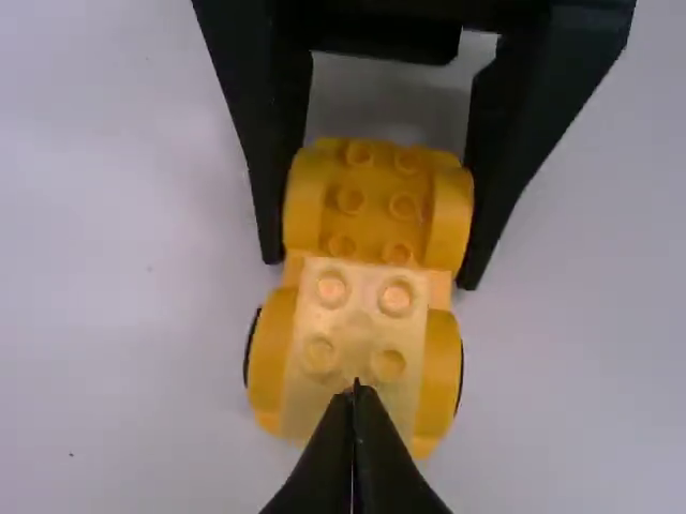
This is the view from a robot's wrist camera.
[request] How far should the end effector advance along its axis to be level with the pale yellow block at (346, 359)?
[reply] 1.2 cm
